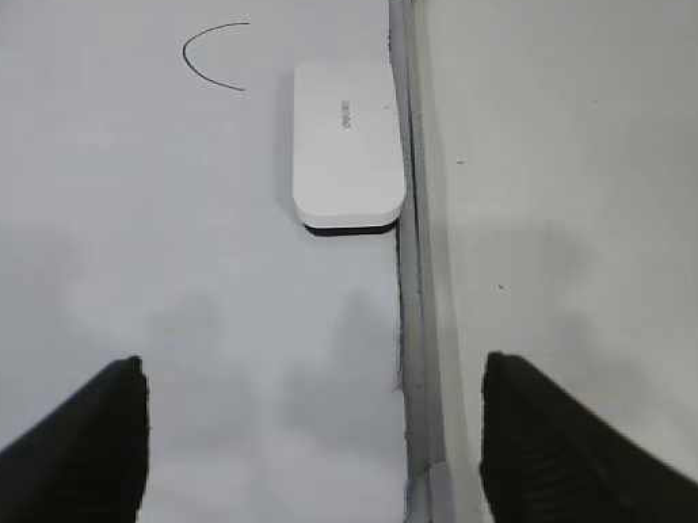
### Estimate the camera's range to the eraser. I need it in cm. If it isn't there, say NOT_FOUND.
approximately 36 centimeters

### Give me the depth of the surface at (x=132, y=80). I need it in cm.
approximately 44 centimeters

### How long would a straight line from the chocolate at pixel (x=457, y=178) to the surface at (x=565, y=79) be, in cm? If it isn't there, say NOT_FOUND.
NOT_FOUND

